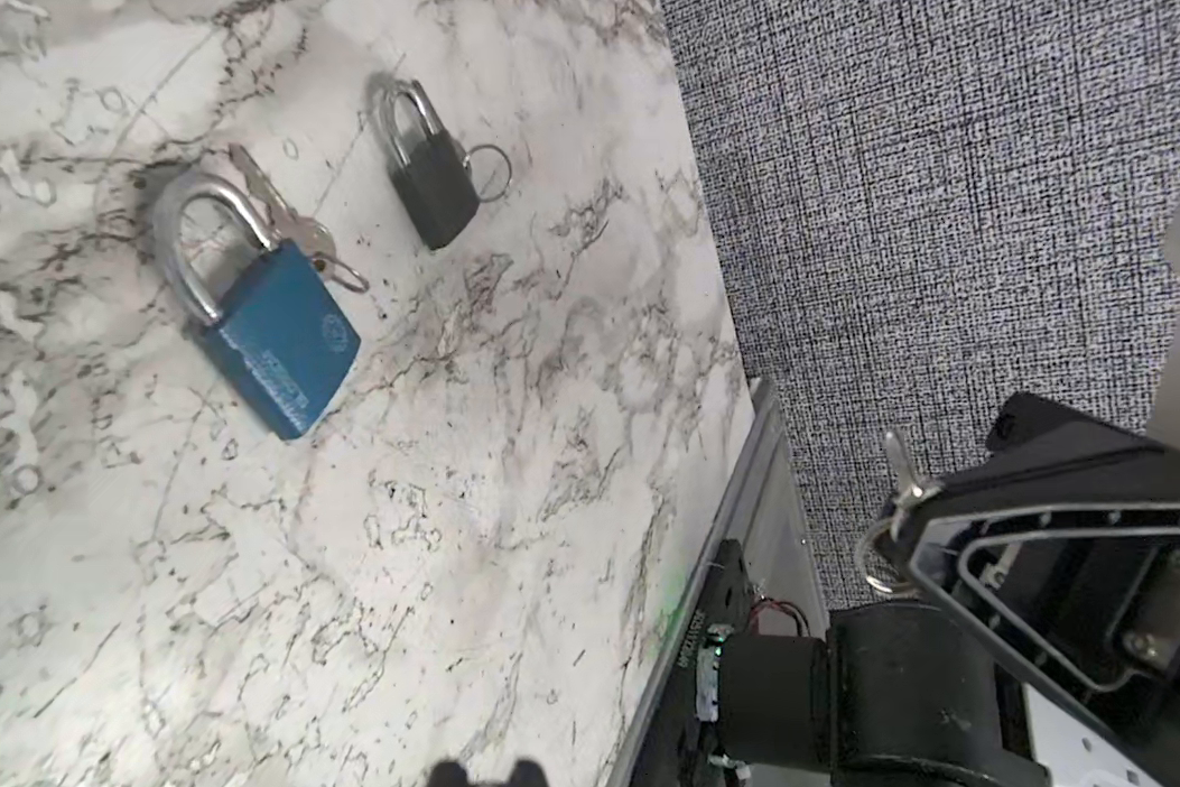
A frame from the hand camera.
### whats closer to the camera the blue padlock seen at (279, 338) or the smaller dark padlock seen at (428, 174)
The blue padlock, it seems.

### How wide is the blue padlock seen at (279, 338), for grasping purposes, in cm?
3.5 centimetres or so.

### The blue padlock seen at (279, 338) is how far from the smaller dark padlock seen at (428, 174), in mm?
Around 96 millimetres, point to point.

